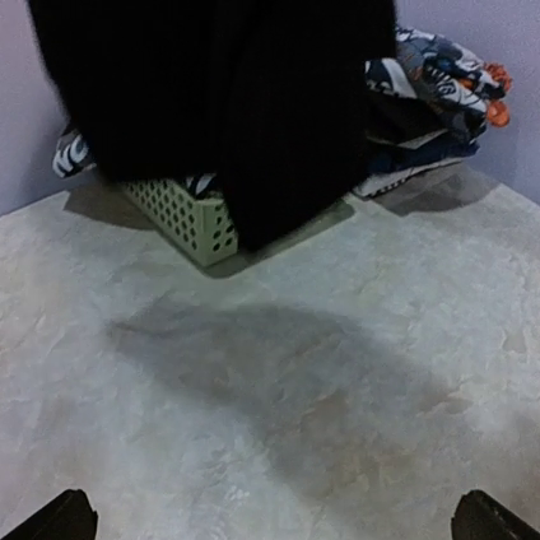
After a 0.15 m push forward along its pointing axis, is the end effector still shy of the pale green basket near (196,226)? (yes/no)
yes
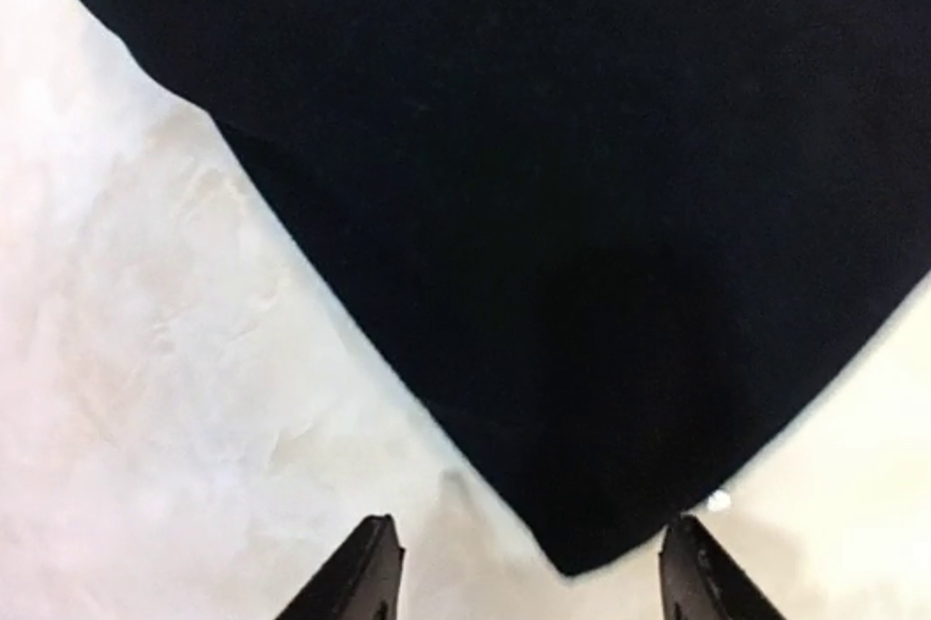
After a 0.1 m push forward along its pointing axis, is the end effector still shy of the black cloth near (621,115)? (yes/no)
no
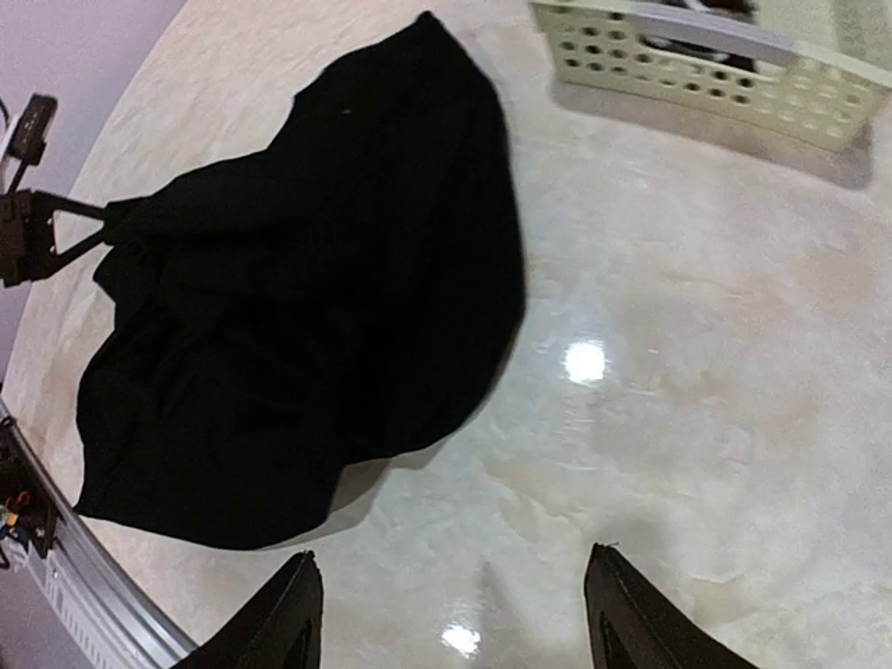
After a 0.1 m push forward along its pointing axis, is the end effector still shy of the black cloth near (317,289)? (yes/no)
yes
